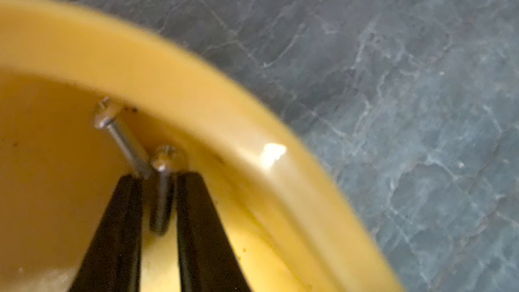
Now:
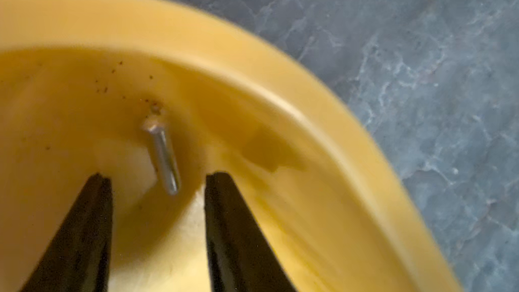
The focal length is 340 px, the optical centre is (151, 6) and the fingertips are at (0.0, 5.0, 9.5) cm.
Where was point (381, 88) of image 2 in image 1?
[380, 78]
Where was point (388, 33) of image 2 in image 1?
[388, 18]
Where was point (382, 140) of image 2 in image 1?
[379, 134]
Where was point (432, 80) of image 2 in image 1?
[437, 68]
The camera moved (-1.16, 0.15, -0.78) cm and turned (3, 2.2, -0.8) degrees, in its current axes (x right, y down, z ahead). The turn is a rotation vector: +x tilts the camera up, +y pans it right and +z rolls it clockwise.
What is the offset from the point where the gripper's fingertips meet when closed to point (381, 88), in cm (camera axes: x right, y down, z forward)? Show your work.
In image 1: (380, 78)
Lens distortion: small
Without the rotation = (380, 78) rotated by (-3, -2.2, 0.8) degrees = (363, 98)
Disparity in x = 363 − 381 = -18 px
Pixels from centre = 363 − 151 = 212 px
Depth = (focal length × move right − pixels from centre × move ahead) / disparity = (340 × (-1.16) − 212 × (-0.78)) / (-18) = (-394.4 − (-165.36)) / (-18) = -229.04 / (-18) = 12.7 cm
Right of the camera ≈ 8.6 cm
Down from the camera ≈ 2.9 cm
From the fingertips = (right, down, depth) − fingertips = (8.6, 2.9, 12.7) − (0.0, 5.0, 9.5) = (8.6, -2.1, 3.2) cm
Between the fingers? no
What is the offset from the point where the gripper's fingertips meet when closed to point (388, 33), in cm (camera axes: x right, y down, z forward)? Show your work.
In image 1: (388, 18)
Lens distortion: small
Without the rotation = (388, 18) rotated by (-3, -2.2, 0.8) degrees = (370, 38)
Disparity in x = 370 − 388 = -18 px
Pixels from centre = 370 − 151 = 219 px
Depth = (focal length × move right − pixels from centre × move ahead) / disparity = (340 × (-1.16) − 219 × (-0.78)) / (-18) = (-394.4 − (-170.82)) / (-18) = -223.58 / (-18) = 12.4 cm
Right of the camera = (x − centre x) × depth / focal length = (388 − 151) × 12.4 / 340 = 8.6 cm
Down from the camera = (y − centre y) × depth / focal length = (33 − 6) × 12.4 / 340 = 1.0 cm
From the fingertips = (right, down, depth) − fingertips = (8.6, 1.0, 12.4) − (0.0, 5.0, 9.5) = (8.6, -4.0, 2.9) cm
Between the fingers? no
